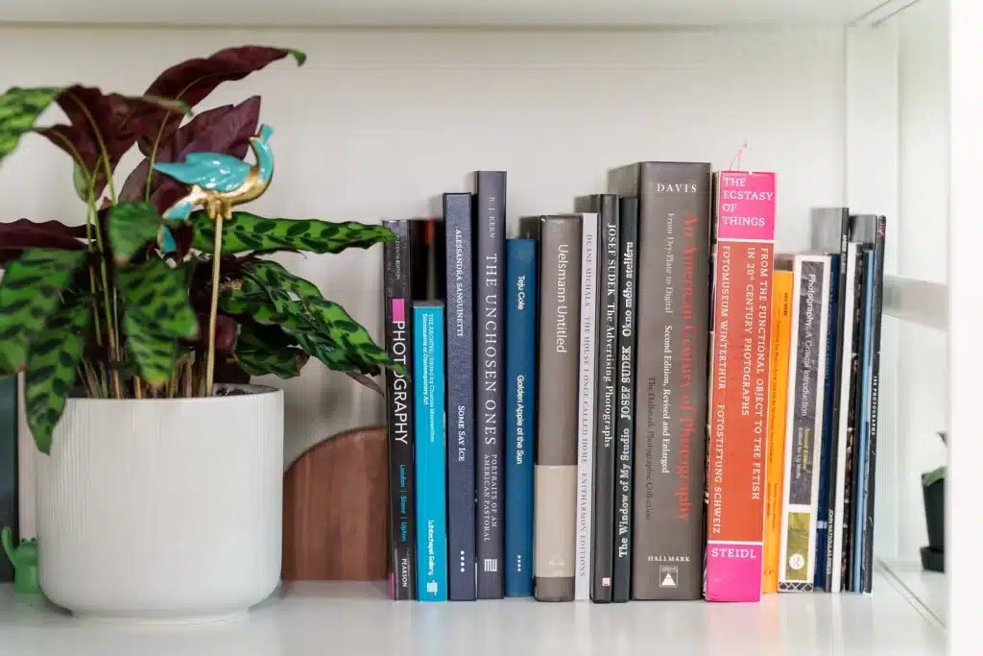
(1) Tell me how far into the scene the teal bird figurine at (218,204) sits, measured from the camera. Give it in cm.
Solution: approx. 102.3 cm
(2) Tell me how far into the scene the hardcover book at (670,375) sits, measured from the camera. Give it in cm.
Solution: approx. 110.5 cm
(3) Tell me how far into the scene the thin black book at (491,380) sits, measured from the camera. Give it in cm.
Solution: approx. 110.2 cm
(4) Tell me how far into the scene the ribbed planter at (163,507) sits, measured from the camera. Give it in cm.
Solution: approx. 101.8 cm
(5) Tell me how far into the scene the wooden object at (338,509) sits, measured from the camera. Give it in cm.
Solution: approx. 117.4 cm
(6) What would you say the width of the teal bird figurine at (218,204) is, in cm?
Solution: approx. 7.4 cm
